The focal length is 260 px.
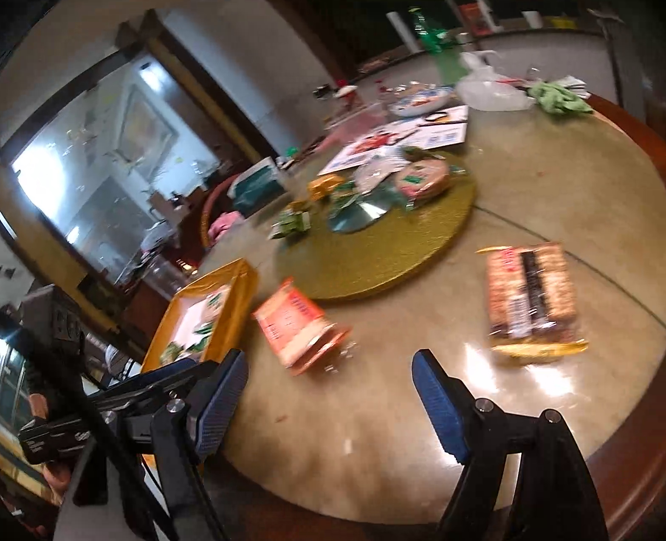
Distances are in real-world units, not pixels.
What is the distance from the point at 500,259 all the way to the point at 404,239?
0.126m

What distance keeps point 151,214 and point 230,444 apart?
61.37 inches

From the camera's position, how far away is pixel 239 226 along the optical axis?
2.465 ft

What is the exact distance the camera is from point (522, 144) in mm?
284

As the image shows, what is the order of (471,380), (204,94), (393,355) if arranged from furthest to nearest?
(204,94) > (393,355) > (471,380)

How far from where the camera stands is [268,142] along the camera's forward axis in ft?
5.723

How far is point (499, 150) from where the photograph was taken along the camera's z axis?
306 mm

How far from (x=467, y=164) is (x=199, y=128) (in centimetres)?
179.7

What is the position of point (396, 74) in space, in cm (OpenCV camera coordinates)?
(37.2, -114.2, 117.9)

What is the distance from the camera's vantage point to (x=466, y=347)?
184 millimetres

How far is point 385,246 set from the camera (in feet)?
0.951

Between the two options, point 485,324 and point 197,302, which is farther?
point 197,302

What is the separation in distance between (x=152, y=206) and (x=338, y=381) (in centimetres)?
149.1

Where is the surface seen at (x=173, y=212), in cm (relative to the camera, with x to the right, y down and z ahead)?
(-91.7, -34.8, 128.9)

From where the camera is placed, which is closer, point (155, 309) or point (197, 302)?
point (197, 302)

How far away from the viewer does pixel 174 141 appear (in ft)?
7.455

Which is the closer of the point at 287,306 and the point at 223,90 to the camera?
the point at 287,306

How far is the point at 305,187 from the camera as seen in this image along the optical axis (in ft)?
2.054

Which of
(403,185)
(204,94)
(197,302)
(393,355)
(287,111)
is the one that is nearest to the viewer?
(393,355)

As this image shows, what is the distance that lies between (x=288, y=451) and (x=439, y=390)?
194 mm

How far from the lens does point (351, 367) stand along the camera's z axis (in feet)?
0.768

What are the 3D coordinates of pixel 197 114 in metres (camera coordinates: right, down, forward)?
(-0.909, -1.066, 1.369)

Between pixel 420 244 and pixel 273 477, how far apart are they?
27.9cm
